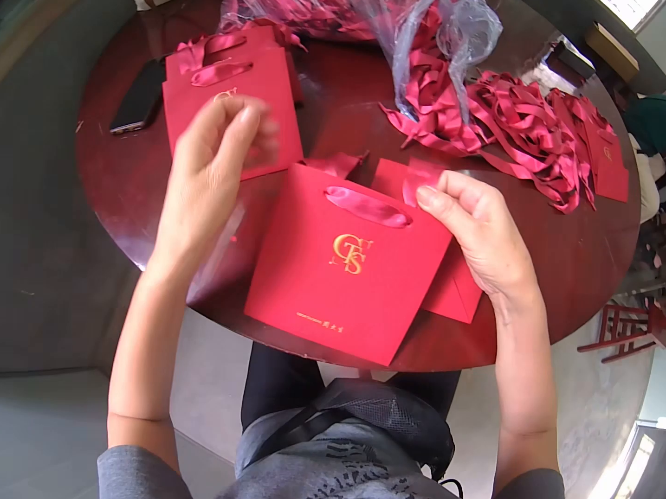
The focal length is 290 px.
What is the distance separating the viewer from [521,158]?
0.324 meters

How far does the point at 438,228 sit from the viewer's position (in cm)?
21.2

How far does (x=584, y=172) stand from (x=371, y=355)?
1.486 ft

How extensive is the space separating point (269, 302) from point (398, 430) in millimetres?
282

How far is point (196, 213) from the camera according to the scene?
0.510 ft

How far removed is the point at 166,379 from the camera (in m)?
0.221

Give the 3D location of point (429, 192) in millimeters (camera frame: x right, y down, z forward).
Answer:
(72, -44, 204)

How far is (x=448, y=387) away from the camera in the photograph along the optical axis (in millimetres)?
533

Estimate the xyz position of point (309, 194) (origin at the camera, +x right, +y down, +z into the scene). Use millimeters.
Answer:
(-18, -42, 216)

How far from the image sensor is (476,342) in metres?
0.268

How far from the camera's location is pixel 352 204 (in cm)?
21.0

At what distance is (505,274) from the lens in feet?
0.574

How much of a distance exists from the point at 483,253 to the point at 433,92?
0.256m

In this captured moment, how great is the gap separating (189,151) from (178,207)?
37mm

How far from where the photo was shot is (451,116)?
0.293 m

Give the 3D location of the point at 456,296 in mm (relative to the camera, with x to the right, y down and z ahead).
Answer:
(120, 45, 258)

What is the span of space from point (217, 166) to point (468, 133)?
0.284 meters

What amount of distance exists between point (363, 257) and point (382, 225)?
0.098 ft
